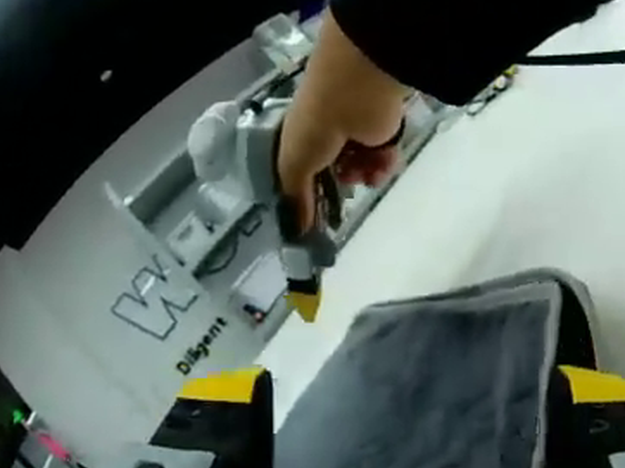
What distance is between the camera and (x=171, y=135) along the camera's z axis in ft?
9.303

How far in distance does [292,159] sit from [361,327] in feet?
0.696

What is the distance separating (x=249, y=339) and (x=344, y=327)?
224.3cm

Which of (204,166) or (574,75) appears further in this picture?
(574,75)

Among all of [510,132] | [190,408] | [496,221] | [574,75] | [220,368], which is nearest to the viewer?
[190,408]

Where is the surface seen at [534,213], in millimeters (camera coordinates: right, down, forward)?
(181, -16, 261)

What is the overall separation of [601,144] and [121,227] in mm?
2920

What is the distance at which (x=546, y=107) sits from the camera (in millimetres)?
409

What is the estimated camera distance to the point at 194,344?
8.190ft

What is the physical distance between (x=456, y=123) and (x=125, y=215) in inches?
73.06

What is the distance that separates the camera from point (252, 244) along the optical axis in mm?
2776

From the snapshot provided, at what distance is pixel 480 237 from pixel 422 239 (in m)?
0.163

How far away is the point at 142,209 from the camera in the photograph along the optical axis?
2.269 metres

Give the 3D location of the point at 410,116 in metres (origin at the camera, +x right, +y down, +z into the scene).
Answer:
(0.774, -0.965, 2.819)

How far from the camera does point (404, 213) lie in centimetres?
70.7

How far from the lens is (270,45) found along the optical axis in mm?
2500

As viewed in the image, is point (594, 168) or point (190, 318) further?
point (190, 318)

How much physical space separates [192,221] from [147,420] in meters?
1.425

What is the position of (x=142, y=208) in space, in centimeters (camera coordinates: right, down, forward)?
(-114.6, -14.9, 225.3)

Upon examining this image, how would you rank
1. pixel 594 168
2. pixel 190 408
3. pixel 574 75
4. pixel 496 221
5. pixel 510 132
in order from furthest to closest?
pixel 510 132
pixel 574 75
pixel 496 221
pixel 594 168
pixel 190 408

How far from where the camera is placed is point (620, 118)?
219mm

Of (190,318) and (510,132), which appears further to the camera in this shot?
(190,318)

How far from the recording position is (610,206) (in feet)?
0.574
